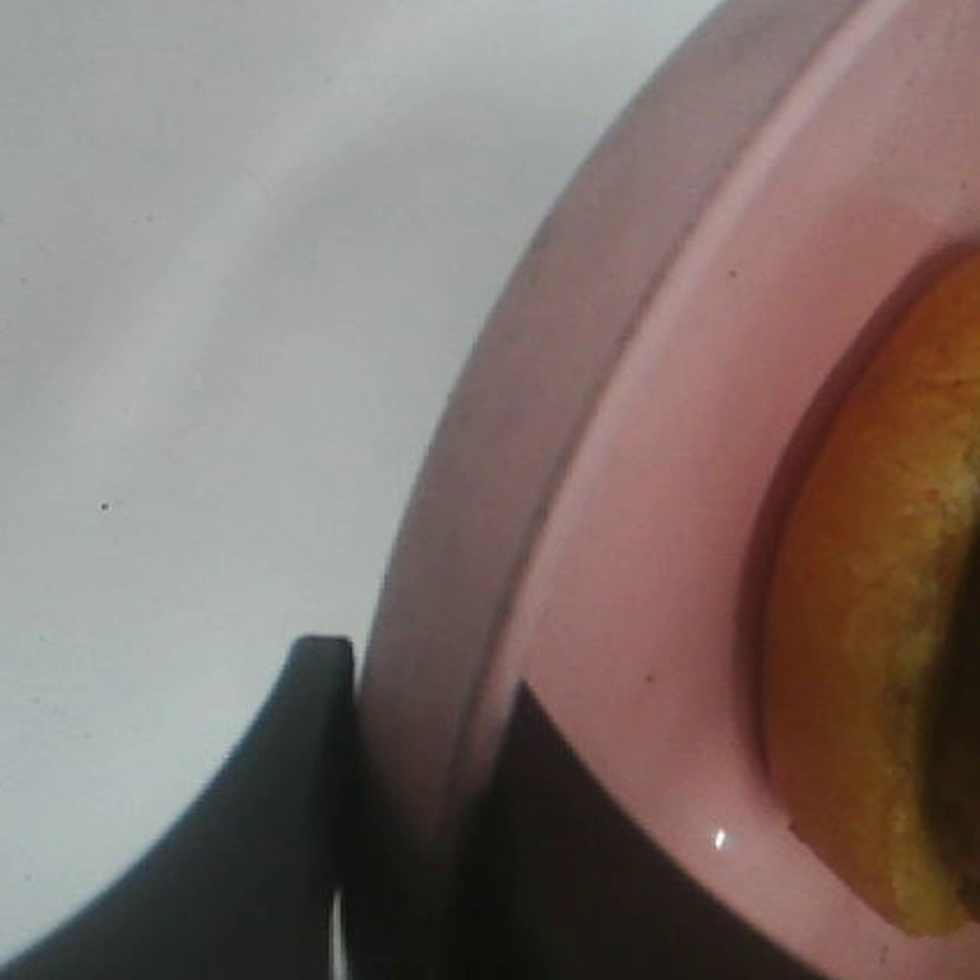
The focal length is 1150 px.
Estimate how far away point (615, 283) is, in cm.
8.3
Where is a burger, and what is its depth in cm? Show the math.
Pixel: (951, 624)
Opposite edges: (947, 267), (947, 930)
Size in pixels = 930 - 267 = 663 px
Real size ~ 7.8 cm
Depth = focal length * real size / size in pixels = 1150 * 7.8 / 663 = 13.5 cm
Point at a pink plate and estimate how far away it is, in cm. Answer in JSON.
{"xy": [909, 93], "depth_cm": 12.2}
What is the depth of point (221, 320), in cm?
26.4
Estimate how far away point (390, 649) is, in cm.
9.3
